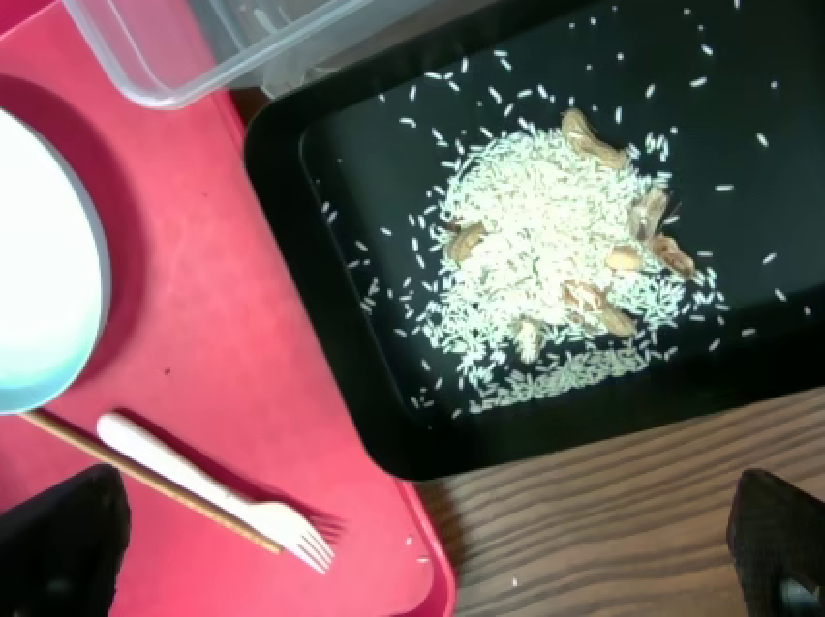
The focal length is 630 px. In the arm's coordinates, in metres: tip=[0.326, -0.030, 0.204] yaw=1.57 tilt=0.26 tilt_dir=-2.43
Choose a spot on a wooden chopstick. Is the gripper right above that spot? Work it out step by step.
Wooden chopstick: at (35, 416)
Spot straight below the gripper: (506, 242)
Offset right in the image ≈ -0.276 m
Offset up in the image ≈ -0.118 m
Image right, in the arm's axes = (cos(yaw), sin(yaw)) = (cos(1.57), sin(1.57)) = (0.001, 1.000)
Image up, in the arm's axes = (-sin(yaw), cos(yaw)) = (-1.000, 0.001)
Move = offset right × image right + offset up × image up = -0.276 × (0.001, 1.000) + (-0.118) × (-1.000, 0.001) = (0.118, -0.276) m
Goal = tip + move = (0.326, -0.030) + (0.118, -0.276) = (0.444, -0.306) m
Length of the move = √(0.118² + (-0.276)²) = 0.300 m
Lined up (within 0.02 m)? 0.300 ≥ 0.02, so no
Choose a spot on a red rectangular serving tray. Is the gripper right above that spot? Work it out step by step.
Red rectangular serving tray: at (208, 364)
Spot straight below the gripper: (506, 242)
Offset right in the image ≈ -0.162 m
Offset up in the image ≈ -0.077 m
Image right, in the arm's axes = (cos(yaw), sin(yaw)) = (cos(1.57), sin(1.57)) = (0.001, 1.000)
Image up, in the arm's axes = (-sin(yaw), cos(yaw)) = (-1.000, 0.001)
Move = offset right × image right + offset up × image up = -0.162 × (0.001, 1.000) + (-0.077) × (-1.000, 0.001) = (0.077, -0.162) m
Goal = tip + move = (0.326, -0.030) + (0.077, -0.162) = (0.403, -0.192) m
Length of the move = √(0.077² + (-0.162)²) = 0.179 m
Lined up (within 0.02 m)? 0.179 ≥ 0.02, so no
